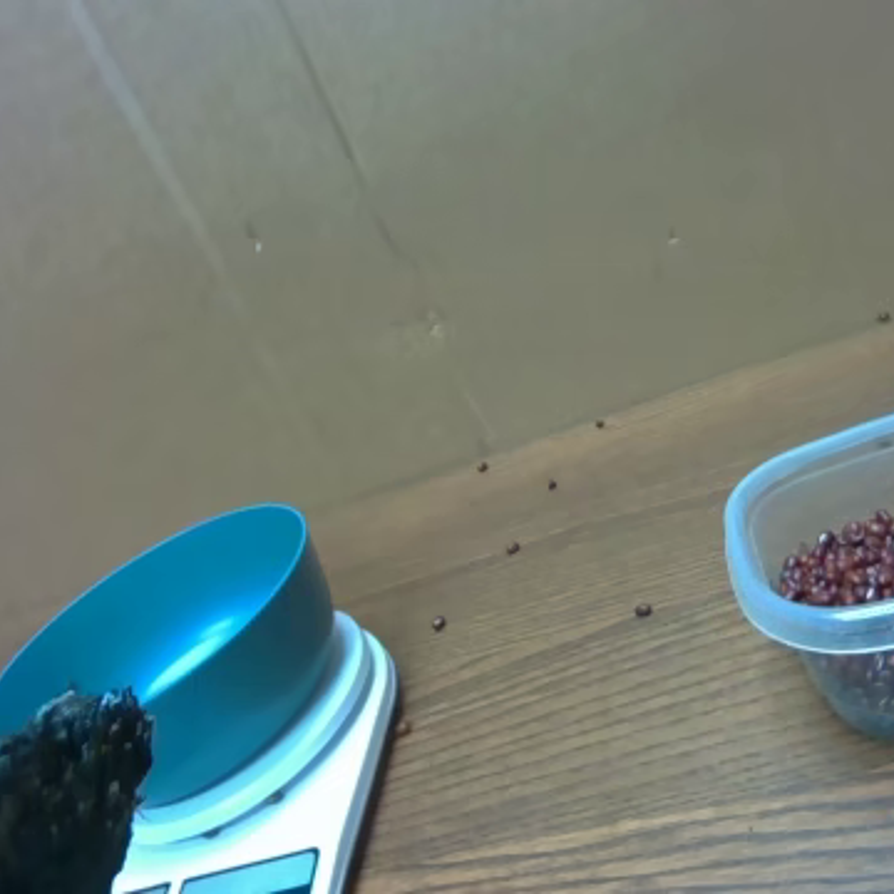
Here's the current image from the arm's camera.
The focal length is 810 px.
If this image were split down the middle into two tiles, which tile would hold the part of the white scale located at (259, 835), left or right?
left
If the frame stays fixed, which way must the picture move to put the blue bowl located at (197, 629) in the centre, right or left?
right
